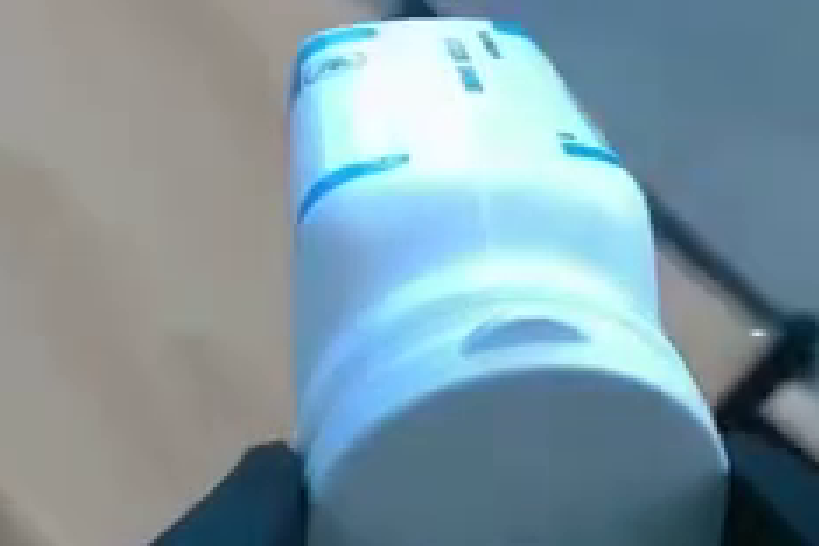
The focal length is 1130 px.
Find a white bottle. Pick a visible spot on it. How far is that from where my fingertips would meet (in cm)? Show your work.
Where the fingertips would meet: at (517, 491), depth: about 10.9 cm
White bottle: at (509, 446), depth: about 9.4 cm
Ahead = object depth - fingertip depth = 9.4 - 10.9 = -1.5 cm
Right of the fingertips: about -0.2 cm
Down from the fingertips: about -0.6 cm
Distance = sqrt(ahead^2 + right^2 + down^2) = sqrt((-1.5)^2 + (-0.2)^2 + (-0.6)^2) = 1.6 cm
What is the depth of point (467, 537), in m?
0.098
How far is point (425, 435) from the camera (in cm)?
9.3
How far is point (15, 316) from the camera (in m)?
0.351
